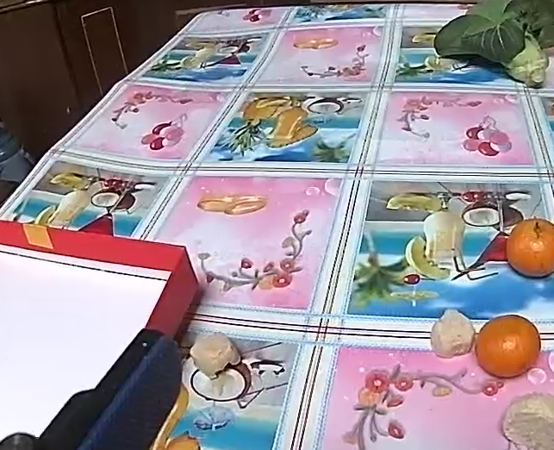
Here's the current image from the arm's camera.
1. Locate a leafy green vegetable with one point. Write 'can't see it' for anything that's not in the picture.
(506, 33)
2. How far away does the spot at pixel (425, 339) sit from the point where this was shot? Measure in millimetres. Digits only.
273
